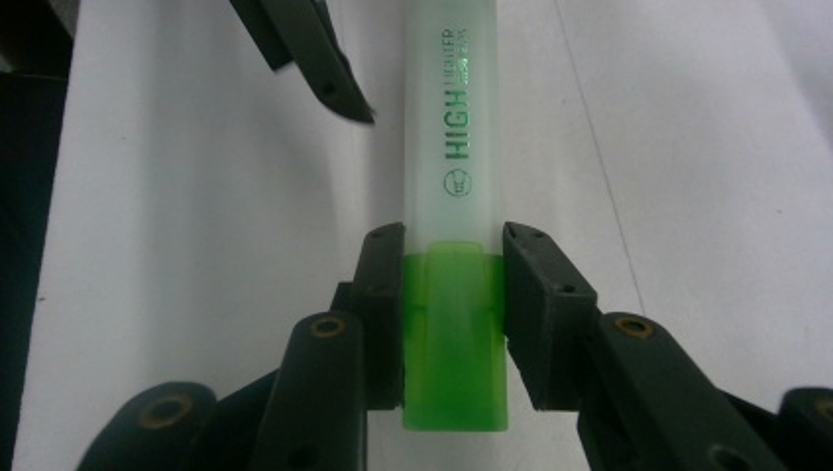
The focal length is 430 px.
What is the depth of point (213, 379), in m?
0.134
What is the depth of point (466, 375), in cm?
8.0
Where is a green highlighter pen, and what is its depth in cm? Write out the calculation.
Pixel: (454, 352)
Edges: (405, 215), (499, 215)
Size in the image = 499 - 405 = 94 px
True size: about 1.9 cm
Distance from the camera = focal length * true size / size in the image = 430 * 1.9 / 94 = 8.7 cm
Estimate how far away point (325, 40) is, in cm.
9.1
